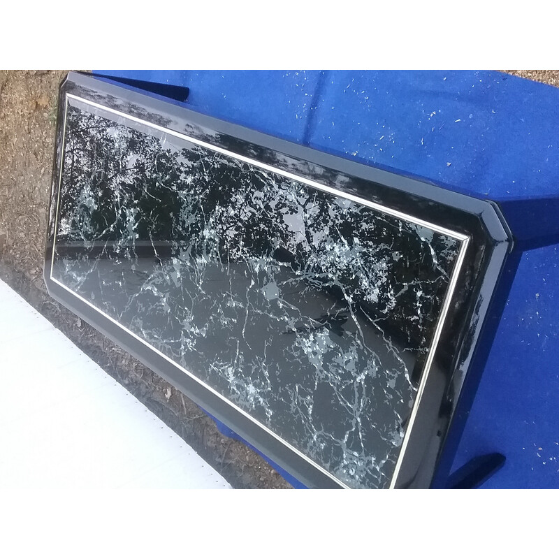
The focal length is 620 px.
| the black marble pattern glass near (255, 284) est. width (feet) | 1.5 |
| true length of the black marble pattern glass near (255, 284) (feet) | 2.8 |
